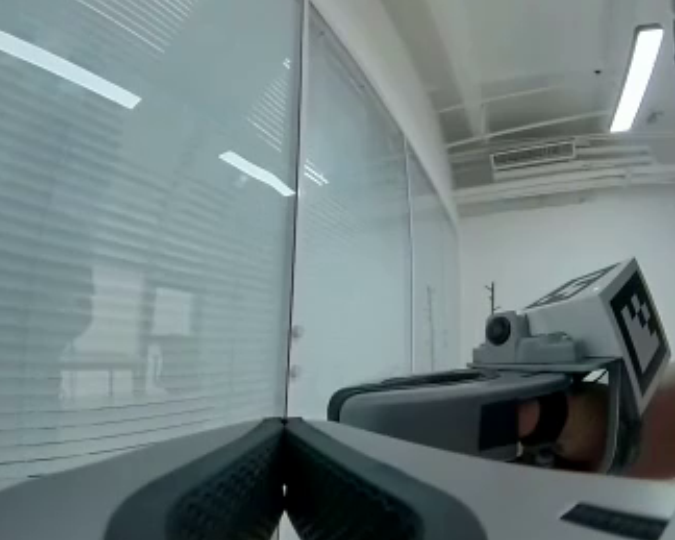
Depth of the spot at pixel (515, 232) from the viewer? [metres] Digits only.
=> 3.47
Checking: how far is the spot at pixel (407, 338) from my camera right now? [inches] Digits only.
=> 62
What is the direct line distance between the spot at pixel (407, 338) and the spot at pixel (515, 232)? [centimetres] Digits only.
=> 267
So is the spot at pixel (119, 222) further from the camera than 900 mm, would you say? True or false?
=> false
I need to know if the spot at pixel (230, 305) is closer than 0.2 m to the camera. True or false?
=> false
